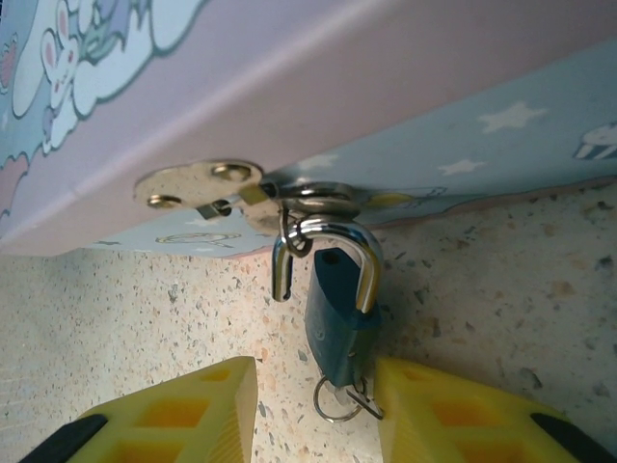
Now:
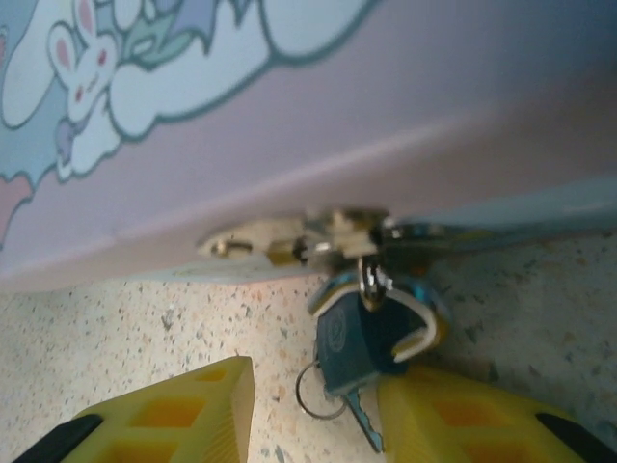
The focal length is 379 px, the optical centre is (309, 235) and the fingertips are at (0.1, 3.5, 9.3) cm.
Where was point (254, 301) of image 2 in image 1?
[243, 273]
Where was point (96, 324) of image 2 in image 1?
[115, 300]
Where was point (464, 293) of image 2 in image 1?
[414, 259]
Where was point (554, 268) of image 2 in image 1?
[489, 233]
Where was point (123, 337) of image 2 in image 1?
[137, 310]
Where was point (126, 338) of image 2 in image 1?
[140, 311]
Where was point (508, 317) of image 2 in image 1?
[450, 279]
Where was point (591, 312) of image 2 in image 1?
[518, 270]
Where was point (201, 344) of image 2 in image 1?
[200, 314]
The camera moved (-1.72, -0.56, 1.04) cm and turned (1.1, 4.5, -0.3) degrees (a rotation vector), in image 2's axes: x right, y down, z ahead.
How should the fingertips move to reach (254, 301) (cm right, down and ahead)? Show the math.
In image 1: (243, 273)
Lens distortion: small
Without the rotation = (243, 273) rotated by (-1.1, -4.5, 0.3) degrees = (211, 281)
Parallax in x = 211 - 254 = -43 px
Pixels from centre = 211 - 309 = -98 px
Depth = (focal length * move right - pixels from centre * move ahead) / parallax = (379 * (-1.72) - (-98) * 1.04) / (-43) = (-651.88 - (-101.92)) / (-43) = -549.96 / (-43) = 12.8 cm
Right of the camera = (x - centre x) * depth / focal length = (254 - 309) * 12.8 / 379 = -1.9 cm
Down from the camera = (y - centre y) * depth / focal length = (301 - 235) * 12.8 / 379 = 2.2 cm
Offset = (right, down, depth) - fingertips = (-1.9, 2.2, 12.8) - (0.1, 3.5, 9.3) = (-2.0, -1.3, 3.5) cm
Is that point where the fingertips would close? no
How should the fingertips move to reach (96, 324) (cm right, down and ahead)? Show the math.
In image 1: (115, 300)
Lens distortion: small
Without the rotation = (115, 300) rotated by (-1.1, -4.5, 0.3) degrees = (75, 309)
Parallax in x = 75 - 96 = -21 px
Pixels from centre = 75 - 309 = -234 px
Depth = (focal length * move right - pixels from centre * move ahead) / parallax = (379 * (-1.72) - (-234) * 1.04) / (-21) = (-651.88 - (-243.36)) / (-21) = -408.52 / (-21) = 19.5 cm
Right of the camera = (x - centre x) * depth / focal length = (96 - 309) * 19.5 / 379 = -11.0 cm
Down from the camera = (y - centre y) * depth / focal length = (324 - 235) * 19.5 / 379 = 4.6 cm
Offset = (right, down, depth) - fingertips = (-11.0, 4.6, 19.5) - (0.1, 3.5, 9.3) = (-11.1, 1.1, 10.2) cm
Is that point where the fingertips would close? no
